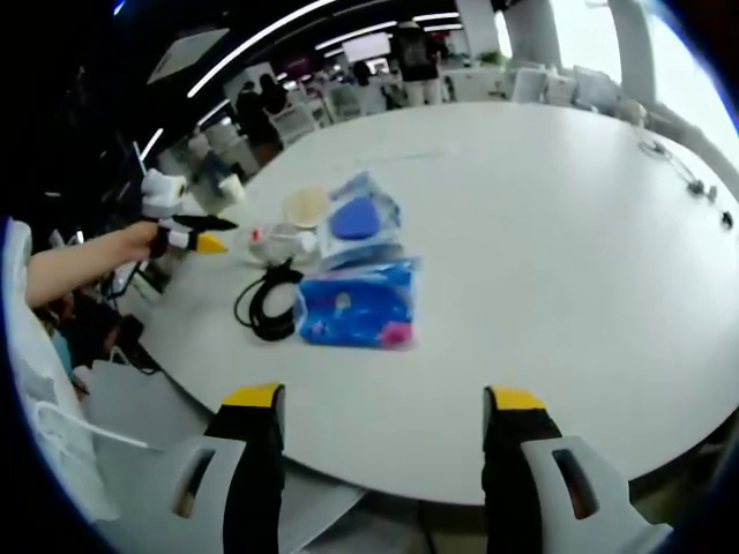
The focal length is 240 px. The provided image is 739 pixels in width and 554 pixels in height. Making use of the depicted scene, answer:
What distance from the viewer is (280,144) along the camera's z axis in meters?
2.796

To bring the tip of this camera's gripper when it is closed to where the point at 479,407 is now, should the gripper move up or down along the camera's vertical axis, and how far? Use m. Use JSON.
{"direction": "down", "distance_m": 0.050}

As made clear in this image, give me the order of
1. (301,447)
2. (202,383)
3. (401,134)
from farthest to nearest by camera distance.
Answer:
(401,134), (202,383), (301,447)

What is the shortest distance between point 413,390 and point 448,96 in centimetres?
316.6

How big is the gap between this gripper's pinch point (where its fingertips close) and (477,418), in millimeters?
97

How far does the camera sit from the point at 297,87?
8.291ft

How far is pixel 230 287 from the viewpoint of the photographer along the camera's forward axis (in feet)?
1.240

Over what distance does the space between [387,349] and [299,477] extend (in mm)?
160

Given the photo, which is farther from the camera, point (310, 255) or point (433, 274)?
point (310, 255)

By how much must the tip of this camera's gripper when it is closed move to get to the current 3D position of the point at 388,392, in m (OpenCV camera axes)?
(-0.005, 0.045, 0.076)

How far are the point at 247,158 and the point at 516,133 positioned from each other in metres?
3.970

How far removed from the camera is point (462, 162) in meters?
0.429

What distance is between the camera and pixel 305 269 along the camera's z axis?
1.124 feet

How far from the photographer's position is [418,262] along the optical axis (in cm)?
29.3

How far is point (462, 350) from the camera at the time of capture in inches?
8.29

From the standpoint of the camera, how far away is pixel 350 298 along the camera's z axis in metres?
0.264

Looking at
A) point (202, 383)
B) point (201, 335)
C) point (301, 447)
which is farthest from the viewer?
point (201, 335)

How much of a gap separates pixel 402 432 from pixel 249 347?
0.219m

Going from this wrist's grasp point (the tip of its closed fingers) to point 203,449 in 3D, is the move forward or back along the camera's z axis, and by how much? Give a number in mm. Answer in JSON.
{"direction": "back", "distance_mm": 80}

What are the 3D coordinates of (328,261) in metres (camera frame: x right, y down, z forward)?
(-0.066, -0.025, 0.302)

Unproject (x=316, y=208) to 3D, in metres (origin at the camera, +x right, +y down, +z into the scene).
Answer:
(-0.106, -0.120, 0.380)

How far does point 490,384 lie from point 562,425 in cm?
8.1

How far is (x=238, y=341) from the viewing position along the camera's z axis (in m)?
0.294

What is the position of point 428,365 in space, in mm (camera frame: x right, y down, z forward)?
(43, 76, 211)

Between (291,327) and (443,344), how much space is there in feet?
0.572

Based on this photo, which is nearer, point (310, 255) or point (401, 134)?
point (310, 255)

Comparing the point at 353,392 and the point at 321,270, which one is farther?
the point at 321,270
